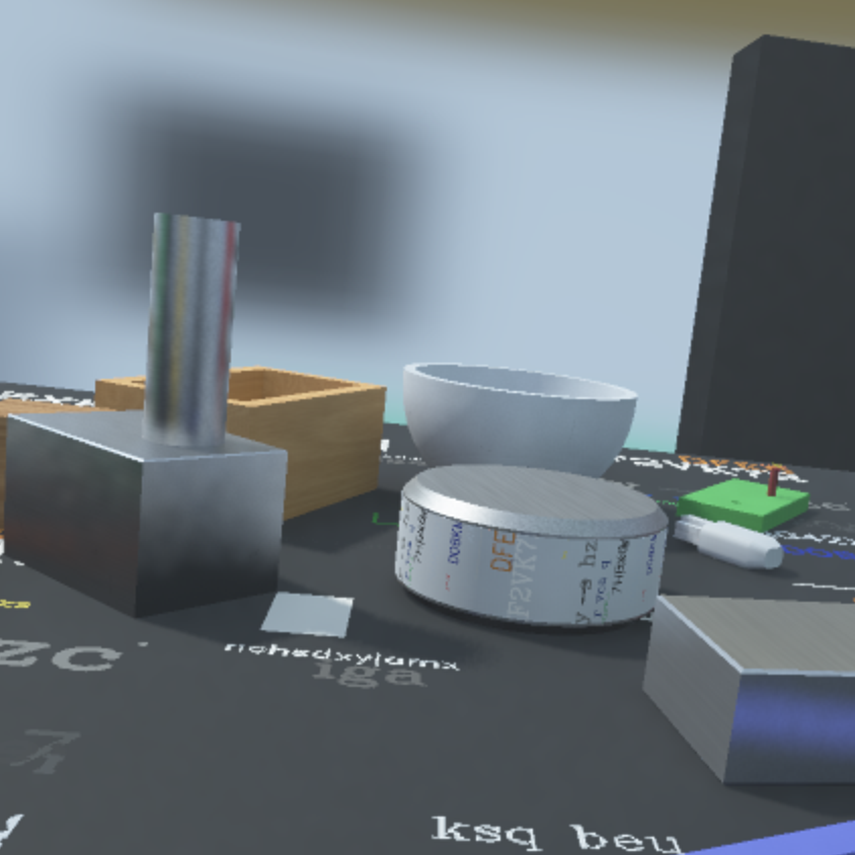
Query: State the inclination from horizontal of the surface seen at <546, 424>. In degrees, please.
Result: 83°.
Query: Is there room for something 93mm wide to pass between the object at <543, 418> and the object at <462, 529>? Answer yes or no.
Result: No.
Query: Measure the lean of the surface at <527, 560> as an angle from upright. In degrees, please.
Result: 0°.
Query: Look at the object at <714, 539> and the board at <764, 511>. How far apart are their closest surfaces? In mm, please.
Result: 45mm.
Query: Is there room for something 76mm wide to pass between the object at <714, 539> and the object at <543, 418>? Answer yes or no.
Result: No.
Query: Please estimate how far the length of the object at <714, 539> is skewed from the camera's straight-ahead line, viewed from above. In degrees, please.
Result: 37°.
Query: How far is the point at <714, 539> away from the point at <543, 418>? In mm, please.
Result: 82mm.
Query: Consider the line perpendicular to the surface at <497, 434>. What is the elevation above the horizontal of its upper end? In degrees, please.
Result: 14°.
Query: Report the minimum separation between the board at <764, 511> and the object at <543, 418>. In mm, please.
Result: 39mm.
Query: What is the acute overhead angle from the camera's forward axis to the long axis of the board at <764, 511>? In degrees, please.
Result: 33°.
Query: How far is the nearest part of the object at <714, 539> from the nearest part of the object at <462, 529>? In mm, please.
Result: 64mm.
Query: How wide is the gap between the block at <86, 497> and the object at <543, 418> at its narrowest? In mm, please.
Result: 120mm.
